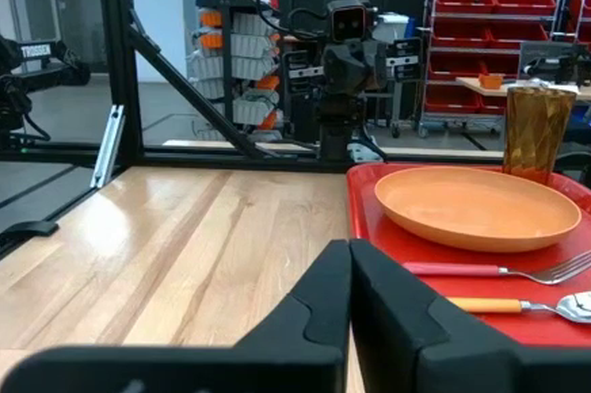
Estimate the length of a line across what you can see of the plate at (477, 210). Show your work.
Physical span ~ 23.2 cm
Edge pixels: (376, 195), (577, 225)
Span in pixels = sqrt((577 - 376)**2 + (225 - 195)**2) = 203 px
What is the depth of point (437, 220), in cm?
55.6
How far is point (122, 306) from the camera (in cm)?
38.7
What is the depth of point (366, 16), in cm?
57.9
